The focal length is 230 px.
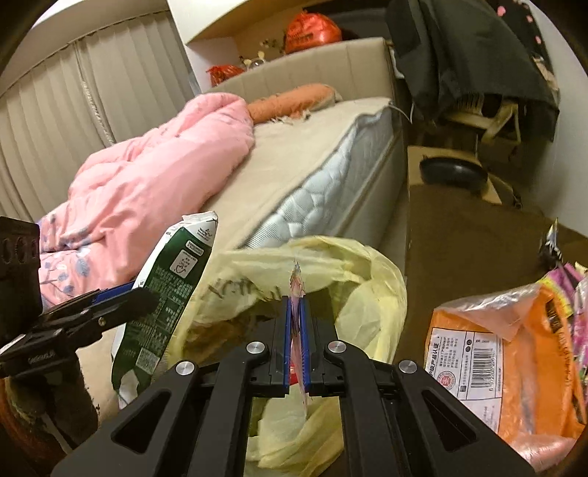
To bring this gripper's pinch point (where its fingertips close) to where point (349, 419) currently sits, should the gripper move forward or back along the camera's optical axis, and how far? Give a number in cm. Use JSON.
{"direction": "back", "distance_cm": 8.1}

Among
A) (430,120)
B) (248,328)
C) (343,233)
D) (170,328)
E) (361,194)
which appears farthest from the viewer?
(430,120)

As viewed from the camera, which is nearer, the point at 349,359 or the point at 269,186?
the point at 349,359

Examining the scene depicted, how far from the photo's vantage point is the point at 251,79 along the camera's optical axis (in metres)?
1.14

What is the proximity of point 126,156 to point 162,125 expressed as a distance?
0.20 meters

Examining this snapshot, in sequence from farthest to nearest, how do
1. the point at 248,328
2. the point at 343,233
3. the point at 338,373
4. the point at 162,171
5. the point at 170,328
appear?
the point at 343,233 > the point at 162,171 > the point at 248,328 > the point at 170,328 > the point at 338,373

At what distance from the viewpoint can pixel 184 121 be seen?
65.1 cm

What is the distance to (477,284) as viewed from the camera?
159 mm

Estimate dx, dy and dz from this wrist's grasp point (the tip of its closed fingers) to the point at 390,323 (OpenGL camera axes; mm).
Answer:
(77, -26, -36)

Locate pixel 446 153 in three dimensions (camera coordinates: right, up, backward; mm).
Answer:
(618, 377, -717)

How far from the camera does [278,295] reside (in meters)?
0.24

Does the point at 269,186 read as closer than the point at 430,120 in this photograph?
Yes

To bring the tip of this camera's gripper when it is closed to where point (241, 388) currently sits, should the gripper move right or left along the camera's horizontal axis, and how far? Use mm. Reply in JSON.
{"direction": "left", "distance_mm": 17}

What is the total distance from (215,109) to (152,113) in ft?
5.35

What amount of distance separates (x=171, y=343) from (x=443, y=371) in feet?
0.86

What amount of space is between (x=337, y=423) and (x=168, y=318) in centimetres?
14.0

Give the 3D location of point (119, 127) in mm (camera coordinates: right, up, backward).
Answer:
(-1660, 1133, -1455)

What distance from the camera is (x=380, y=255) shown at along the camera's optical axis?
0.20 meters

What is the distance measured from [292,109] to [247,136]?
359 millimetres

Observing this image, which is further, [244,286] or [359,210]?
[359,210]

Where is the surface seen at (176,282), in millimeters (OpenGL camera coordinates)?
(-80, -25, -139)

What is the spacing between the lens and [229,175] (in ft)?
1.59

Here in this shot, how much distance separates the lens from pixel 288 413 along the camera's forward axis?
137 millimetres

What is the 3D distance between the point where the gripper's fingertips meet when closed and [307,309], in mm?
24

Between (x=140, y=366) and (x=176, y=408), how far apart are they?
124 mm

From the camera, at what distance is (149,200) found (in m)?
0.32

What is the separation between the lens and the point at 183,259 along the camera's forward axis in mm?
139
